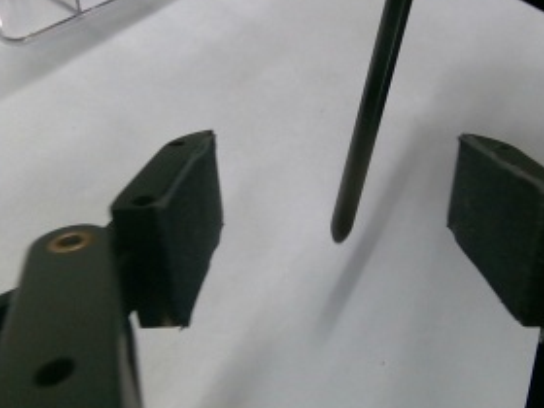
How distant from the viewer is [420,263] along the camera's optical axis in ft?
0.667

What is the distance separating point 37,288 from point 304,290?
5.07 inches

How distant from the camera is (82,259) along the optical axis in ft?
0.245

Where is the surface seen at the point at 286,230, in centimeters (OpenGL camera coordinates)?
(0.7, -1.2, -20.1)

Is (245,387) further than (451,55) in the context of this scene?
No

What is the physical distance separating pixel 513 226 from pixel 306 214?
0.422ft

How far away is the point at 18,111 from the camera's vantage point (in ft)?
0.694

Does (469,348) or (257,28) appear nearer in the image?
(469,348)

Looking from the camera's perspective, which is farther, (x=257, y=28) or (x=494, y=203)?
(x=257, y=28)

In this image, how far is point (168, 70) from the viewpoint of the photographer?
246 millimetres

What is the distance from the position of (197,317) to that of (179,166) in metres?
0.095

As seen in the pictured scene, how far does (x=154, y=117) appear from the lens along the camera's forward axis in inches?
8.85

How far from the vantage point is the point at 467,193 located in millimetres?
102

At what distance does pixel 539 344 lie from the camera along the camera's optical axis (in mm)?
191

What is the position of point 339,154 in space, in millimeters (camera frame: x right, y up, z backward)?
(38, 28, -234)

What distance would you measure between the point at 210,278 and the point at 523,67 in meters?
0.316

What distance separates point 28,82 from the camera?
22.3cm
